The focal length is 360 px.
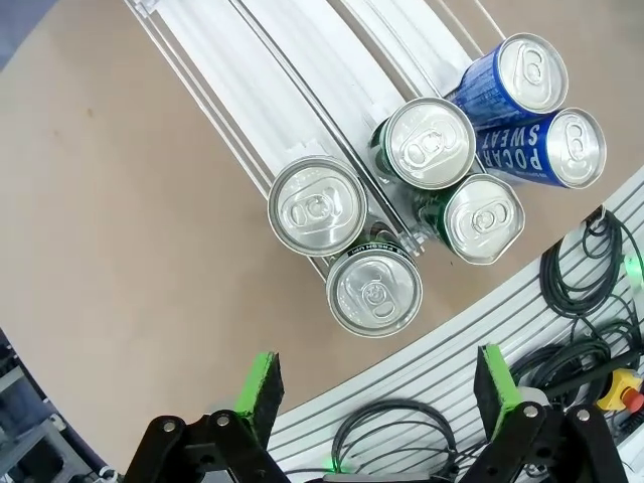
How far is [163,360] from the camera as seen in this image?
39.5cm

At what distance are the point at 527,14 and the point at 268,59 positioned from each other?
276 millimetres

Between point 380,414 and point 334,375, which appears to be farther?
point 380,414

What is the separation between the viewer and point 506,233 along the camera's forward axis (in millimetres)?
200

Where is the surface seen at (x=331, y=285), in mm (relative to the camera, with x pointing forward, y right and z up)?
(204, 2, -14)

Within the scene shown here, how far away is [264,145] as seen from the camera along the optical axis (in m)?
0.321

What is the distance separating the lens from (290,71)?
0.303m

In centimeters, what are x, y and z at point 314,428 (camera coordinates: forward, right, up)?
(57.0, -2.4, -28.5)

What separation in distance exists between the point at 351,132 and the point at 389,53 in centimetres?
8.5

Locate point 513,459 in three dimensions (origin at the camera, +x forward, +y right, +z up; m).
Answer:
(0.071, 0.045, -0.049)

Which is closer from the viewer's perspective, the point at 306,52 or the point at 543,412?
the point at 543,412

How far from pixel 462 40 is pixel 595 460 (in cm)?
35.4

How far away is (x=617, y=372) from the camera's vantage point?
49.9cm

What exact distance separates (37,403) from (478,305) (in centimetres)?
230.8

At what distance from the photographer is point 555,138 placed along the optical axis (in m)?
0.184

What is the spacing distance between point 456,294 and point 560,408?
0.412 m

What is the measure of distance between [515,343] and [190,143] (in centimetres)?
54.6

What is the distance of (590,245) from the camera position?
469 millimetres

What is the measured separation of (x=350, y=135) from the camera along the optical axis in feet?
1.038

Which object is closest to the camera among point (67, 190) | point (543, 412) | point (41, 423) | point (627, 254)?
point (543, 412)

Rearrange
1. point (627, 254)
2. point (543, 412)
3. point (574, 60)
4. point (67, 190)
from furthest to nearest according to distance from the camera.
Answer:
point (627, 254), point (67, 190), point (574, 60), point (543, 412)

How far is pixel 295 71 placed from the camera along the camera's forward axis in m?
0.303
